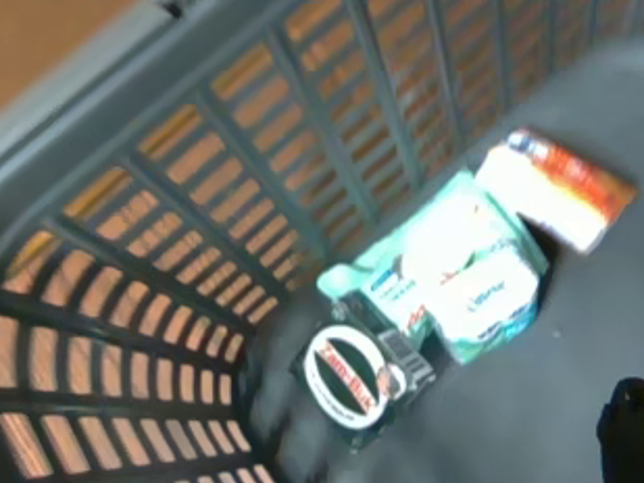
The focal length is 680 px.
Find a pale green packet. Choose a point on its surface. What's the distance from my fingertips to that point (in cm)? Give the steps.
Where the fingertips would meet: at (261, 419), depth ≈ 9.5 cm
Pale green packet: at (444, 275), depth ≈ 37.7 cm
Ahead = object depth - fingertip depth = 37.7 - 9.5 = 28.2 cm
Right of the fingertips ≈ 10.0 cm
Down from the fingertips ≈ 2.0 cm
Straight-line distance = √(ahead² + right² + down²) = √(28.2² + 10.0² + 2.0²) = 30.0 cm
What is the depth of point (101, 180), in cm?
25.5
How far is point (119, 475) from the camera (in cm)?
26.6
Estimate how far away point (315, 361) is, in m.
0.39
